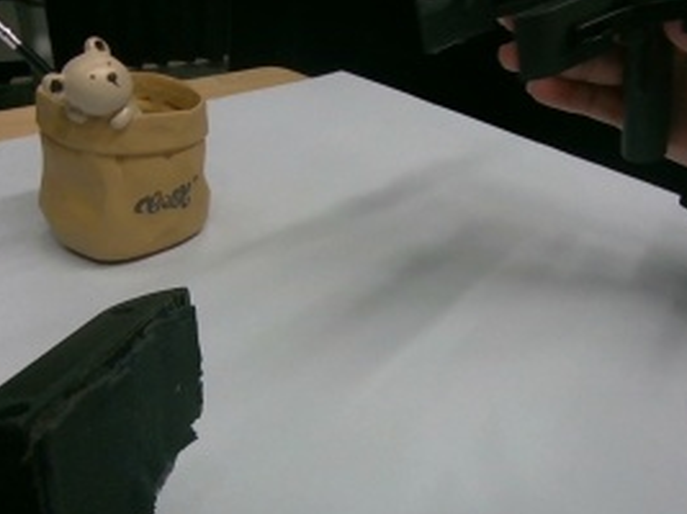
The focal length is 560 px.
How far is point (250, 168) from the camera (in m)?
0.413
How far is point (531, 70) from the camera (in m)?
0.200
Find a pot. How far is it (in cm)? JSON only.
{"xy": [124, 168], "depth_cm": 26.4}
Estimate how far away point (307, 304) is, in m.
0.296
